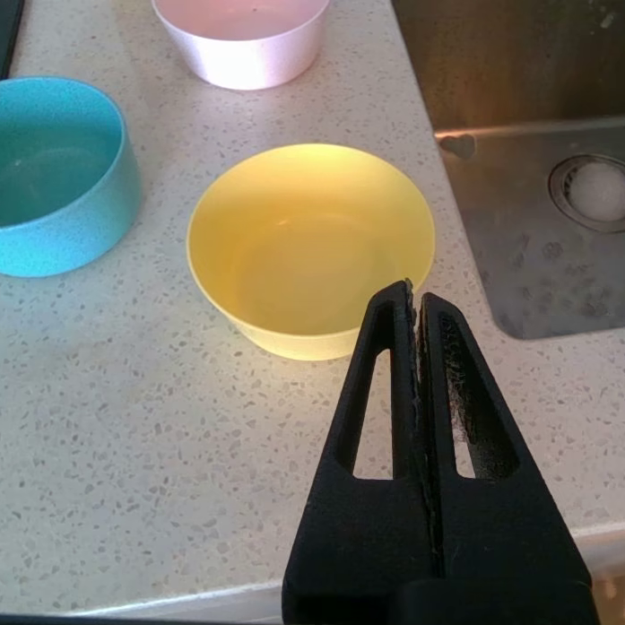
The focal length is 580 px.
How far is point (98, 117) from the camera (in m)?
0.35
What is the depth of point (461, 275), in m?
0.32
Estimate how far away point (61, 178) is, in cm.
35.7
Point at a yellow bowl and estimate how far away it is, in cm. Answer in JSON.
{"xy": [310, 241], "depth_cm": 33.4}
